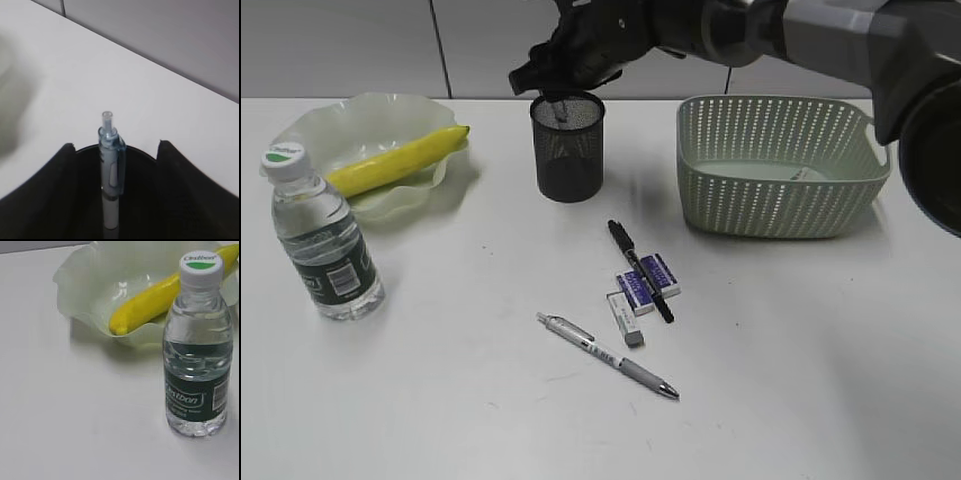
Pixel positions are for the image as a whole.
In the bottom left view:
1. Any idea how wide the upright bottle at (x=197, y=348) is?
The estimated width of the upright bottle at (x=197, y=348) is 55mm.
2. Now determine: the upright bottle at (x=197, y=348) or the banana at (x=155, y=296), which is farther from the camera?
Depth comparison of the upright bottle at (x=197, y=348) and the banana at (x=155, y=296): the farther is the banana.
